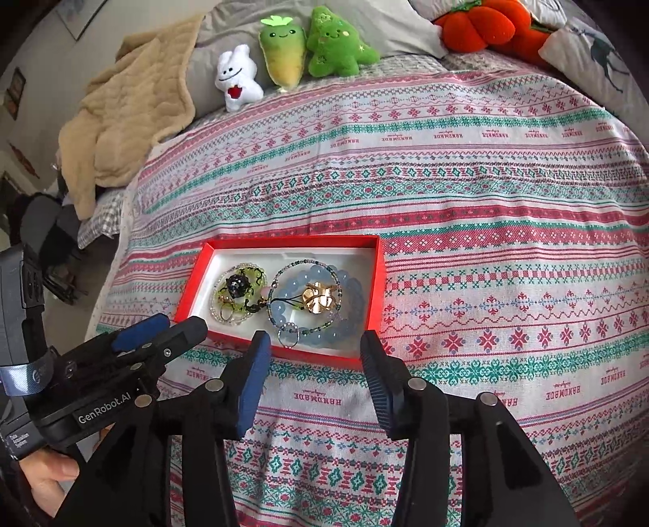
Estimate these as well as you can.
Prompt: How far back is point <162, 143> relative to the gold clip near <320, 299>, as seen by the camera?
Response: approx. 32.8 centimeters

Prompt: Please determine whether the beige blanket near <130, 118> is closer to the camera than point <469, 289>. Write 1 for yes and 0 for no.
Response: 0

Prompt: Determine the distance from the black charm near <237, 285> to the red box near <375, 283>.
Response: approx. 12.2 centimeters

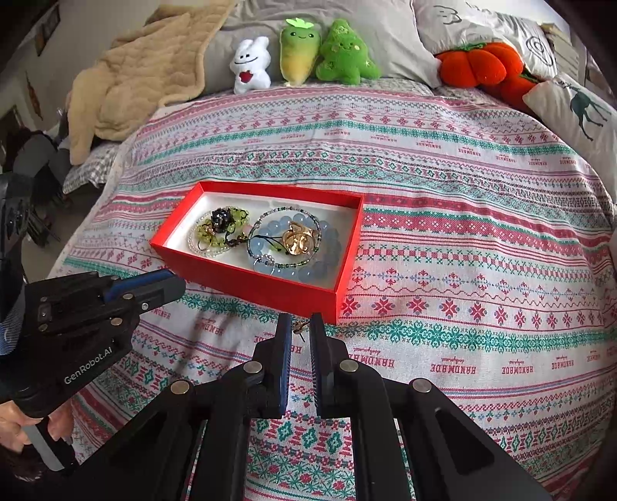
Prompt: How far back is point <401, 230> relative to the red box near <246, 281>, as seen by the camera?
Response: approx. 5.7 centimeters

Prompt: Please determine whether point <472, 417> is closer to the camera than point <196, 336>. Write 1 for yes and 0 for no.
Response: 1

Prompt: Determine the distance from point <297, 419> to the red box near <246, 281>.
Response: approx. 11.1 centimeters

